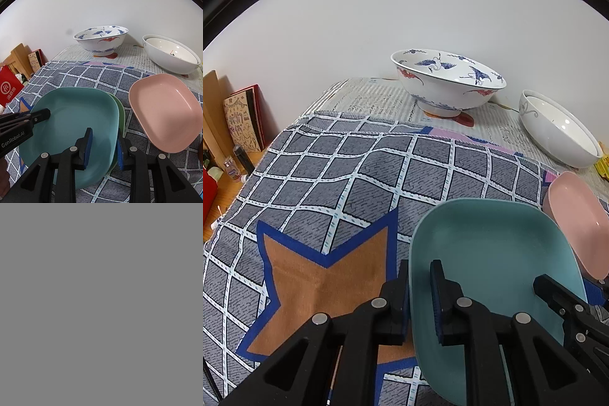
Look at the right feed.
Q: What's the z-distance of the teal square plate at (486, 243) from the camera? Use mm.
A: 144 millimeters.
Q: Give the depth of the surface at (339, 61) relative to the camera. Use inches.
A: 12.7 inches.
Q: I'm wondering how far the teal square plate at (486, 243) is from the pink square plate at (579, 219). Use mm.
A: 183 millimeters.
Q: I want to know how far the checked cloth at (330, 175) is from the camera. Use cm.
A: 17.9 centimeters.
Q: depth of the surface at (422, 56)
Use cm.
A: 28.0 centimeters.
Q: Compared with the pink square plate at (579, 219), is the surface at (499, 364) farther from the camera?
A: No.
